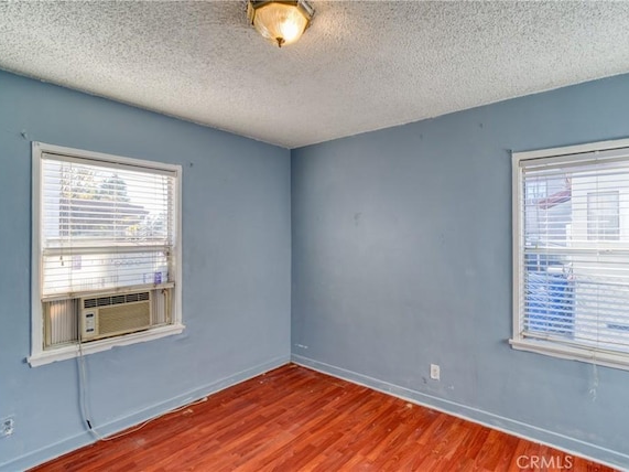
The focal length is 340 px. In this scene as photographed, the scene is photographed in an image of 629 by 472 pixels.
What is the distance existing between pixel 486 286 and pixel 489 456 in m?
1.13

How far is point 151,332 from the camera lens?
106 inches

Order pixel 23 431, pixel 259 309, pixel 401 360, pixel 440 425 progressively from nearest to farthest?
1. pixel 23 431
2. pixel 440 425
3. pixel 401 360
4. pixel 259 309

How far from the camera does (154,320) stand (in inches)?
109

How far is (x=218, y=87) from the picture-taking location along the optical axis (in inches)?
90.6

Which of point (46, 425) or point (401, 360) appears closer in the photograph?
point (46, 425)

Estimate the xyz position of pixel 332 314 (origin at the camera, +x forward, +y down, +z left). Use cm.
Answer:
(353, 83, -19)

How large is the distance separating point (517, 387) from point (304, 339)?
6.91 feet

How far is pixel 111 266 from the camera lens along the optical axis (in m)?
2.54

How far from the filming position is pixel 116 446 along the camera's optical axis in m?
2.34

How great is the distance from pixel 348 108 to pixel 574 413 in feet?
8.72

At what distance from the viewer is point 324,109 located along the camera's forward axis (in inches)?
106

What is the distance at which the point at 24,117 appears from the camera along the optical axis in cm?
216

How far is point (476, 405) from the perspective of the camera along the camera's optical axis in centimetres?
258

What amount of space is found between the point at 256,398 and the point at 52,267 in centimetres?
190

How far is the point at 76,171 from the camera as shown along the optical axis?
2369 mm

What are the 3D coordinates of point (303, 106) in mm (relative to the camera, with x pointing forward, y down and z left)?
(2620, -1008, 83)

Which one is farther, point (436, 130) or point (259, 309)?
point (259, 309)

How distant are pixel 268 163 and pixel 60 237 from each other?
1.99 meters

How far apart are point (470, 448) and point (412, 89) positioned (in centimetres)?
248

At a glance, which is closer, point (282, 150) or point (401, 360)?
point (401, 360)

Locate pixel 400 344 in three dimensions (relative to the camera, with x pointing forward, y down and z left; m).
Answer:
(3.01, 0.98, -0.78)

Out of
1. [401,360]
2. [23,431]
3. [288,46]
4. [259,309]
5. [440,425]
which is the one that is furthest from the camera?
[259,309]
